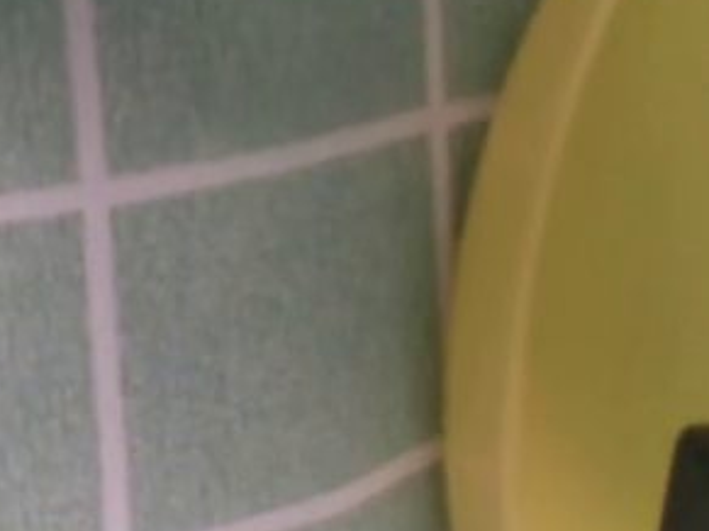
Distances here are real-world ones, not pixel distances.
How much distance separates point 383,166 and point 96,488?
0.165ft

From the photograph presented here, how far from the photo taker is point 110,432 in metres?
0.162

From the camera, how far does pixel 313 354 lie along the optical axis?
0.175 meters

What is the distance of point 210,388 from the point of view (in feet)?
0.552

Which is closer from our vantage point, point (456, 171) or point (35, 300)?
point (35, 300)

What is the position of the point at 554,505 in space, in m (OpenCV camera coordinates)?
(0.026, 0.031, 0.197)

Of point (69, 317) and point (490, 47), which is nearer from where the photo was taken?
point (69, 317)

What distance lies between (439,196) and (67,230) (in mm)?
49

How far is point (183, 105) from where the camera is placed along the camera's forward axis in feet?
0.525

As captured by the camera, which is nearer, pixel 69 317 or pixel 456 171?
pixel 69 317

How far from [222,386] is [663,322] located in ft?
0.216

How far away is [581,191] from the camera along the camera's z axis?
191mm

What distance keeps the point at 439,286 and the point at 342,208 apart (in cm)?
1.8

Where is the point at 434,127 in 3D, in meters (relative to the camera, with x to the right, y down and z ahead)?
(0.010, -0.017, 0.180)

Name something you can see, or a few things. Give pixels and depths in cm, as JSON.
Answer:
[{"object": "yellow plate", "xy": [671, 186], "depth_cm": 20.0}]

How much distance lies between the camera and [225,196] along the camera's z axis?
16.5 cm

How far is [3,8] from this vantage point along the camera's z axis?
146mm

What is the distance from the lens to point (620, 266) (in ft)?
0.647
